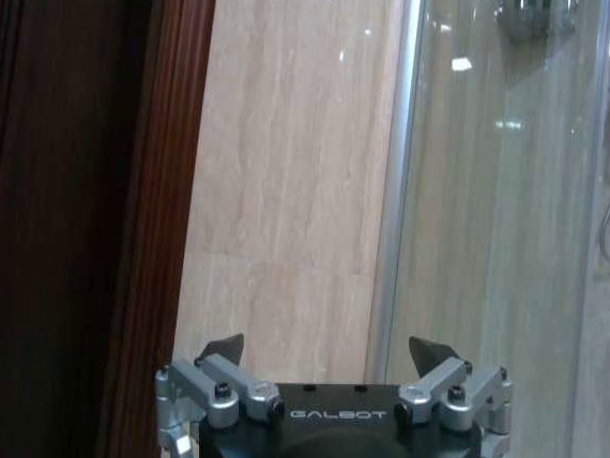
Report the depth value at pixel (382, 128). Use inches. about 31.5 inches
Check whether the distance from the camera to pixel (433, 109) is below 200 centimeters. yes
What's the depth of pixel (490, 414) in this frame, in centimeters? about 14.5 centimeters
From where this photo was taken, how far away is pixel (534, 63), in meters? about 0.670 meters
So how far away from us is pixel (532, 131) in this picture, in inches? about 25.8 inches
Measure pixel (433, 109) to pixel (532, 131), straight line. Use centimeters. about 20.9 centimeters
